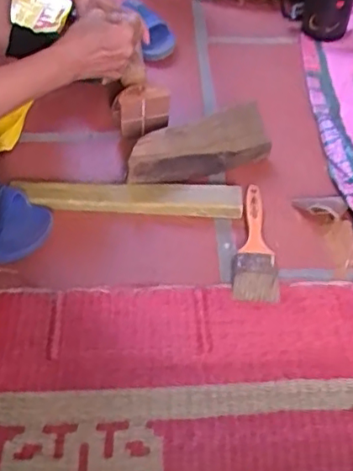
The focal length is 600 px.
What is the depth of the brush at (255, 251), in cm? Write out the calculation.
Edges: (255, 185), (255, 302)
Real size across the view ≈ 13.6 cm
Size in pixels = 302 - 185 = 117 px
Depth = focal length · real size / size in pixels = 600 · 13.6 / 117 = 69.7 cm
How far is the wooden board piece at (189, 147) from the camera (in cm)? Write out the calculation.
Edges: (127, 173), (265, 129)
Real size across the view ≈ 18.5 cm
Size in pixels = √((265 - 127)² + (173 - 129)²) = 145 px
Depth = focal length · real size / size in pixels = 600 · 18.5 / 145 = 76.6 cm
